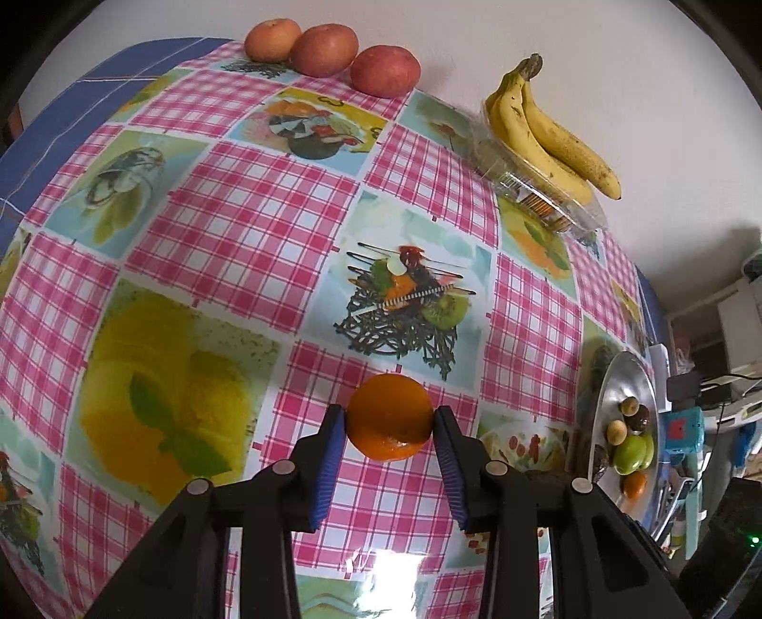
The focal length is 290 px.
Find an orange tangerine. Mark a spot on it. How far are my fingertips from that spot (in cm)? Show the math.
Where the fingertips would meet: pixel (385, 410), depth ≈ 13.1 cm
Orange tangerine: pixel (389, 415), depth ≈ 11.2 cm
Forward = object depth - fingertip depth = 11.2 - 13.1 = -1.9 cm
Right of the fingertips ≈ 0.2 cm
Down from the fingertips ≈ -0.3 cm
Distance = √(forward² + right² + down²) = √((-1.9)² + 0.2² + (-0.3)²) = 1.9 cm
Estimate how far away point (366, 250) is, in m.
0.186
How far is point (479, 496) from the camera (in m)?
0.066
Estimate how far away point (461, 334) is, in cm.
19.7
